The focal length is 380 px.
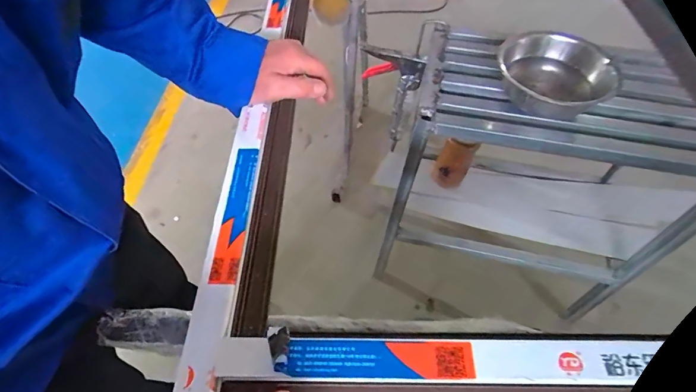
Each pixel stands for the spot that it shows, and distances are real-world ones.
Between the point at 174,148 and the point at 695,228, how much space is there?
1.65m

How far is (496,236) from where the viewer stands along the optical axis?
1.05m

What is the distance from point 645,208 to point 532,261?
35.8cm

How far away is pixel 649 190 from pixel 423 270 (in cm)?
65.8

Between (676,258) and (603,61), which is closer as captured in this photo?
(603,61)

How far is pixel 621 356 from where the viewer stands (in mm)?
290

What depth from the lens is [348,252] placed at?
1.56 meters

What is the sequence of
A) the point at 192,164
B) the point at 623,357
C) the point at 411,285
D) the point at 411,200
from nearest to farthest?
1. the point at 623,357
2. the point at 411,200
3. the point at 411,285
4. the point at 192,164

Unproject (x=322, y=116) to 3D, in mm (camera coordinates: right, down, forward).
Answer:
(-102, -320, 1521)

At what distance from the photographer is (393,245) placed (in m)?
1.09

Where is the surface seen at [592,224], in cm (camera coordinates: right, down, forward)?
(67.8, 7.8, 104.8)

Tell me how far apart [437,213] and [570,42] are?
0.53 metres

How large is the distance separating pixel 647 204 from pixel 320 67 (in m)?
1.03

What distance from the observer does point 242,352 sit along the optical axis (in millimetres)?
295

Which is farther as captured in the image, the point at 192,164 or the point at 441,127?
the point at 192,164

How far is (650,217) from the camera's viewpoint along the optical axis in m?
1.00

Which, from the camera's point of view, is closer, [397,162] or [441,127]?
[441,127]

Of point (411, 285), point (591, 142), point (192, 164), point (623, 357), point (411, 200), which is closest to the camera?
point (623, 357)

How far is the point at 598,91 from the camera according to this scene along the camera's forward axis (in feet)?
2.21

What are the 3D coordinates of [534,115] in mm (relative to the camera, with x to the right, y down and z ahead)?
(337, -145, 681)

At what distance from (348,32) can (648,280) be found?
52.44 inches

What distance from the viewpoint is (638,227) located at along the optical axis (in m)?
1.01

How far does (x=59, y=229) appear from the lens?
0.22m
